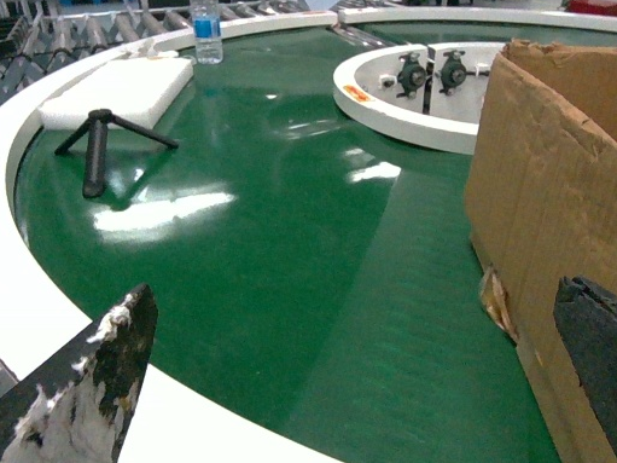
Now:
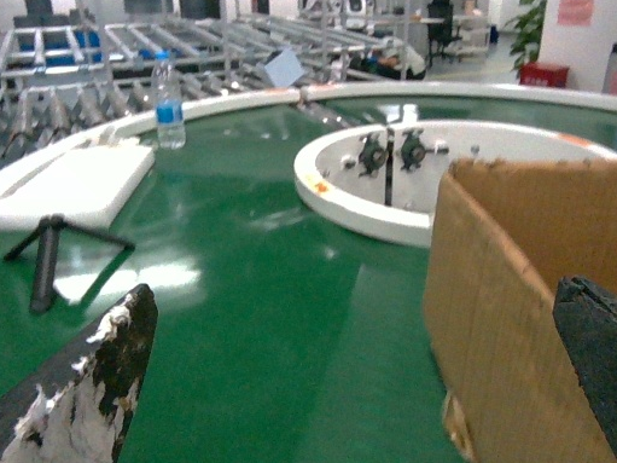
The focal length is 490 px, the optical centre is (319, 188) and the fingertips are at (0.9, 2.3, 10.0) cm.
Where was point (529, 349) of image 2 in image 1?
[582, 199]
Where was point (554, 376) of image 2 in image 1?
[610, 214]
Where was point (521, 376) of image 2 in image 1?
[570, 226]
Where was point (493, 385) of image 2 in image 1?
[538, 246]
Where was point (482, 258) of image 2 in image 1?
[535, 125]
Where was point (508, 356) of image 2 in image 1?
[558, 211]
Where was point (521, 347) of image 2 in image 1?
[573, 199]
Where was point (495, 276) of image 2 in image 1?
[549, 138]
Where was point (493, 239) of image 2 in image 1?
[549, 103]
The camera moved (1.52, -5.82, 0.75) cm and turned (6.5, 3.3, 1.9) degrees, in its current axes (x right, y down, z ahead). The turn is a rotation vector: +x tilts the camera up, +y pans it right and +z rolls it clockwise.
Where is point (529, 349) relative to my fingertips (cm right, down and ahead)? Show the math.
In image 1: (582, 199)
Lens distortion: small
Corrected for the turn = (582, 199) rotated by (-6.5, -3.3, -1.9) degrees = (550, 246)
Disparity in y = 246 − 349 = -103 px
Pixels from centre = 246 − 188 = 58 px
Depth = (focal length × move down − pixels from centre × move ahead) ÷ disparity = (490 × (-5.82) − 58 × 0.75) ÷ (-103) = (-2851.8 − 43.5) ÷ (-103) = -2895.3 ÷ (-103) = 28.1 cm
Right of the camera ≈ 12.1 cm
Down from the camera ≈ 9.4 cm
Offset = (right, down, depth) − fingertips = (12.1, 9.4, 28.1) − (0.9, 2.3, 10.0) = (11.2, 7.1, 18.1) cm
Would the fingertips close on that exact spot? no
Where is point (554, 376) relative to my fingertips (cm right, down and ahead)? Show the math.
In image 1: (610, 214)
Lens distortion: small
Corrected for the turn = (610, 214) rotated by (-6.5, -3.3, -1.9) degrees = (578, 260)
Disparity in y = 260 − 376 = -116 px
Pixels from centre = 260 − 188 = 72 px
Depth = (focal length × move down − pixels from centre × move ahead) ÷ disparity = (490 × (-5.82) − 72 × 0.75) ÷ (-116) = (-2851.8 − 54) ÷ (-116) = -2905.8 ÷ (-116) = 25.1 cm
Right of the camera ≈ 12.1 cm
Down from the camera ≈ 9.7 cm
Offset = (right, down, depth) − fingertips = (12.1, 9.7, 25.1) − (0.9, 2.3, 10.0) = (11.2, 7.4, 15.1) cm
Would the fingertips close on that exact spot? no
